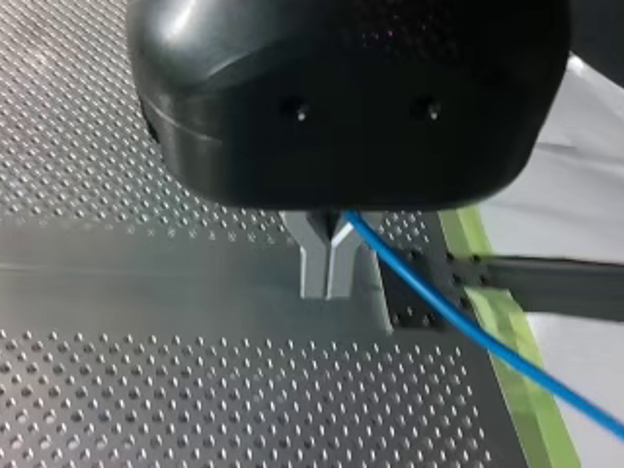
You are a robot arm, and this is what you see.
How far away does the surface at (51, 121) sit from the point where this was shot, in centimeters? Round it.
65 cm
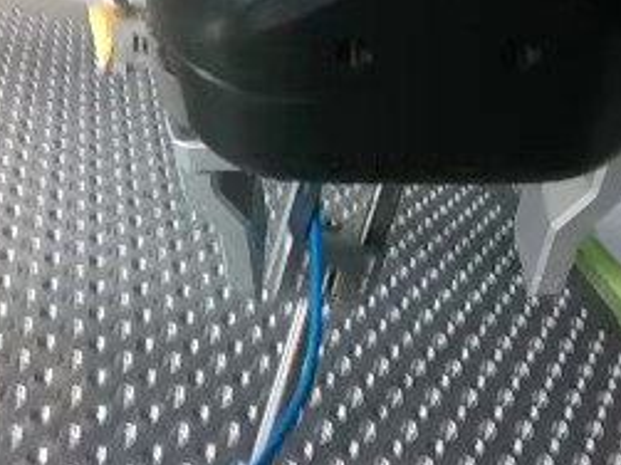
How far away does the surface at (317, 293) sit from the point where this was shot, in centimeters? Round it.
20 cm
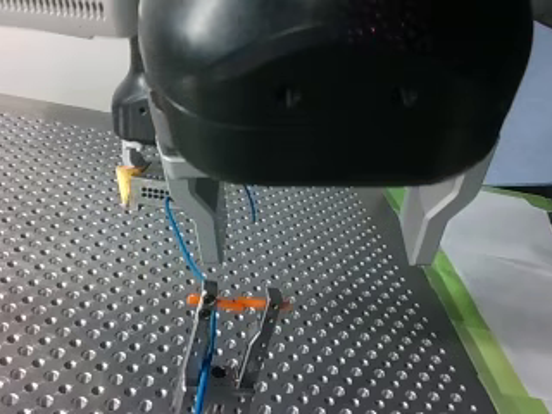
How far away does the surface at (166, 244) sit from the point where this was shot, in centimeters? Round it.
49 cm
